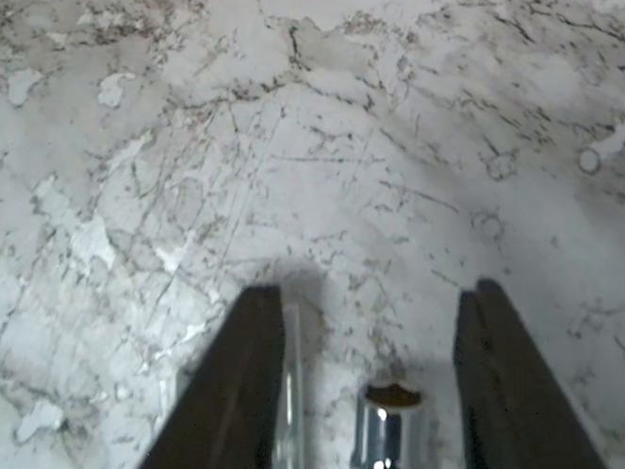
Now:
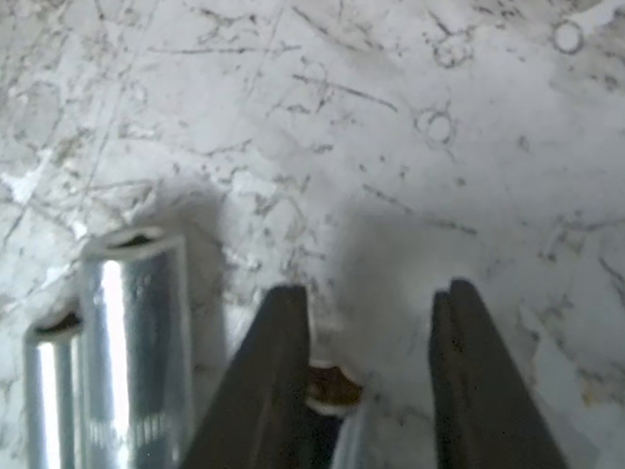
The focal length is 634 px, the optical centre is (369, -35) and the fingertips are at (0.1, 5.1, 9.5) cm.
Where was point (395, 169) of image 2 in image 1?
[456, 258]
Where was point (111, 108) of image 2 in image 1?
[241, 201]
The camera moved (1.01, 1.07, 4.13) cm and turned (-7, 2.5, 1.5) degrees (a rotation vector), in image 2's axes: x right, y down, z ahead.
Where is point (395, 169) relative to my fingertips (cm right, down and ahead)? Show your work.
Same point in image 1: (456, 258)
Lens distortion: small
Without the rotation = (456, 258) rotated by (7, -2.5, -1.5) degrees = (431, 166)
Parallax in x = 431 - 395 = 36 px
Pixels from centre = 431 - 369 = 62 px
Depth = (focal length · move right - pixels from centre · move ahead) / parallax = (634 · 1.01 - 62 · 4.13) / 36 = (640.34 - 256.06) / 36 = 384.28 / 36 = 10.7 cm
Right of the camera ≈ 0.4 cm
Down from the camera ≈ 3.2 cm
From the fingertips = (right, down, depth) - fingertips = (0.4, 3.2, 10.7) - (0.1, 5.1, 9.5) = (0.3, -1.9, 1.2) cm
Is that point where the fingertips would close? no
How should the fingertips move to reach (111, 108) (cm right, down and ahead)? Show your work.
Same point in image 1: (241, 201)
Lens distortion: small
Without the rotation = (241, 201) rotated by (7, -2.5, -1.5) degrees = (222, 121)
Parallax in x = 222 - 111 = 111 px
Pixels from centre = 222 - 369 = -147 px
Depth = (focal length · move right - pixels from centre · move ahead) / parallax = (634 · 1.01 - (-147) · 4.13) / 111 = (640.34 - (-607.11)) / 111 = 1247.45 / 111 = 11.2 cm
Right of the camera = (x - centre x) · depth / focal length = (111 - 369) · 11.2 / 634 = -4.6 cm
Down from the camera = (y - centre y) · depth / focal length = (108 - (-35)) · 11.2 / 634 = 2.5 cm
From the fingertips = (right, down, depth) - fingertips = (-4.6, 2.5, 11.2) - (0.1, 5.1, 9.5) = (-4.7, -2.6, 1.7) cm
Is that point where the fingertips would close? no
